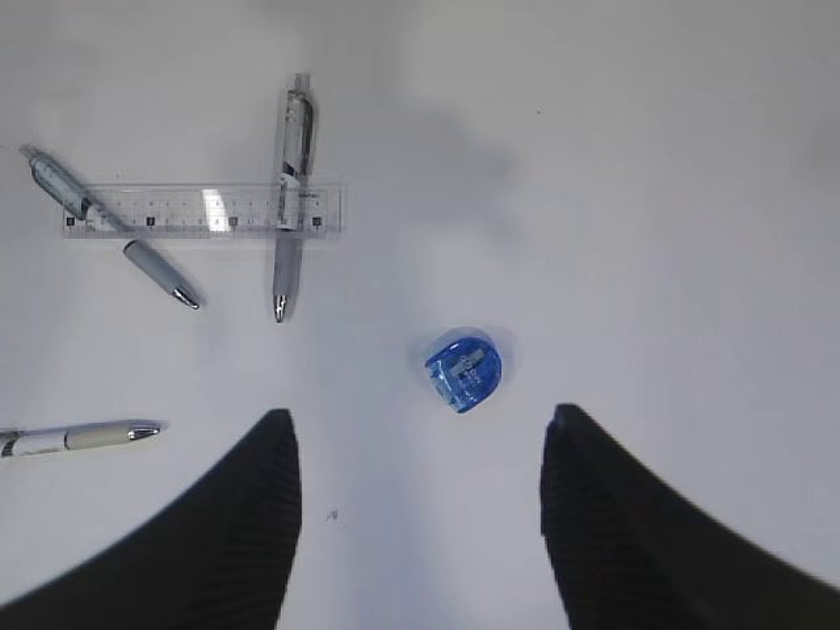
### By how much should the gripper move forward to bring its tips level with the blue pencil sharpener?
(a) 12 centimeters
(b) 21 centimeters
b

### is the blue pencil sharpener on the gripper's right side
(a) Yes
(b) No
a

